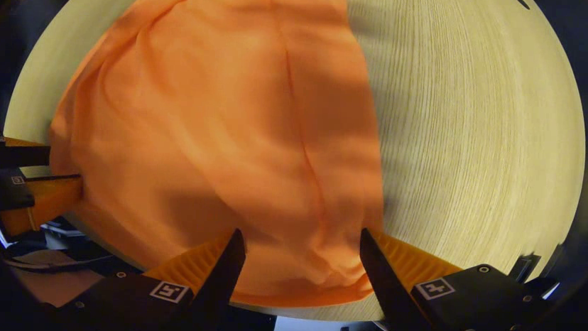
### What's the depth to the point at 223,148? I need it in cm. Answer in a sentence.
The point at 223,148 is at a depth of 16.2 cm.

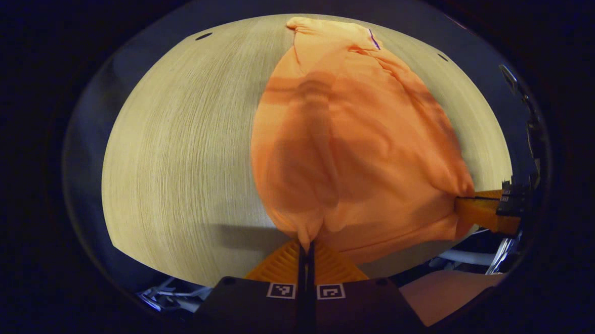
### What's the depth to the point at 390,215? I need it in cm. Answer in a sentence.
The point at 390,215 is at a depth of 13.5 cm.

